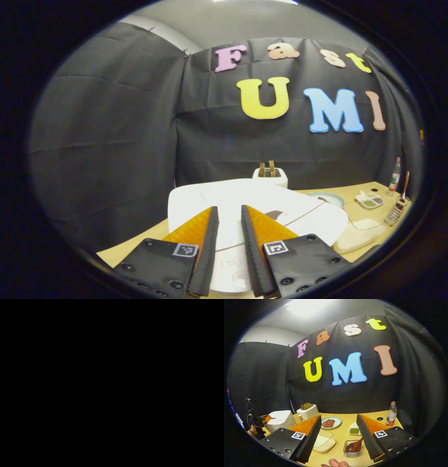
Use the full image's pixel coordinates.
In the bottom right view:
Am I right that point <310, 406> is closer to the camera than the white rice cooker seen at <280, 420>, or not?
No.
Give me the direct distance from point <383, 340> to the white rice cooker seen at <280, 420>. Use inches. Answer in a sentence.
As the crow flies, point <383, 340> to the white rice cooker seen at <280, 420> is 43.2 in.
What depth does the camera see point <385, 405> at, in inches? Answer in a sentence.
Point <385, 405> is at a depth of 20.8 in.
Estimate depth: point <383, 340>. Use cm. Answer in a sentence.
The distance between the lens and point <383, 340> is 48.1 cm.
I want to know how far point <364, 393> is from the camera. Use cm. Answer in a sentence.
From the lens, point <364, 393> is about 60.7 cm away.
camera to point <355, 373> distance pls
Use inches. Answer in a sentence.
From where the picture was taken, point <355, 373> is about 24.9 in away.
